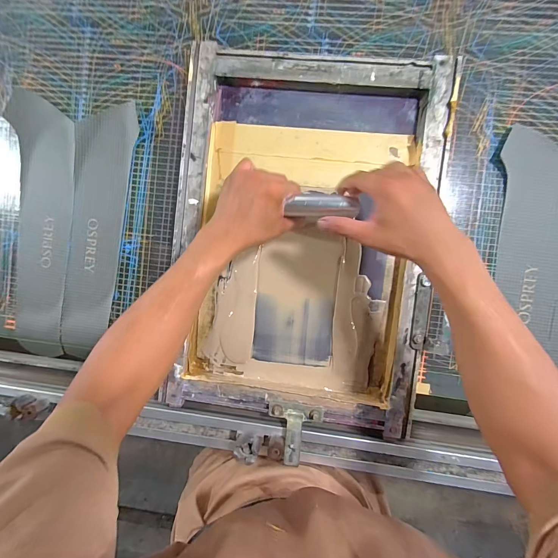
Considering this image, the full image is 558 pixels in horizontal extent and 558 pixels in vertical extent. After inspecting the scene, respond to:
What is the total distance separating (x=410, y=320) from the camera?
44.9 centimetres

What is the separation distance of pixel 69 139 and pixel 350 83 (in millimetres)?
473

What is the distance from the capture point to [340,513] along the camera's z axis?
0.279m

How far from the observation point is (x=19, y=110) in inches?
20.24

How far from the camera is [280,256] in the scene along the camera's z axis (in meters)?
0.480

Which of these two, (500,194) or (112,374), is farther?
(500,194)

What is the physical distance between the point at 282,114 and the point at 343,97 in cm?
9.9

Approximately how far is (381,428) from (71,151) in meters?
0.686

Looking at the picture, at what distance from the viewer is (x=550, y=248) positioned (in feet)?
1.489

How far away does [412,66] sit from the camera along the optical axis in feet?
1.426

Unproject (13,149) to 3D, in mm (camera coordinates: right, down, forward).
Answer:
(-463, -226, 521)

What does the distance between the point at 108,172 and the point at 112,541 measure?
1.628 feet

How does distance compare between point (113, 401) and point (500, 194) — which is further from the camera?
point (500, 194)

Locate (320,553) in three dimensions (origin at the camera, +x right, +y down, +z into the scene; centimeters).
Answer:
(3.3, 21.8, 23.7)

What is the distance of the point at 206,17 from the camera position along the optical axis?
18.87 inches

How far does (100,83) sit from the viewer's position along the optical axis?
0.502 meters

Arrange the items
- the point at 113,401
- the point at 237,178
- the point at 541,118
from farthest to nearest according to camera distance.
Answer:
the point at 541,118 → the point at 237,178 → the point at 113,401

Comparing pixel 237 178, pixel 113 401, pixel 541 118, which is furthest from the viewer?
pixel 541 118

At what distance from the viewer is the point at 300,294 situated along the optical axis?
0.488m

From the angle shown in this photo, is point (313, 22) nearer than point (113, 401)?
No

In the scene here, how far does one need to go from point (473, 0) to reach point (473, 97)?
140 millimetres

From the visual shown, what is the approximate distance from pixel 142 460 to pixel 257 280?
128.4cm

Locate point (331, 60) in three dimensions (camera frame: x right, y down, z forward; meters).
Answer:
(0.078, -0.327, 0.447)
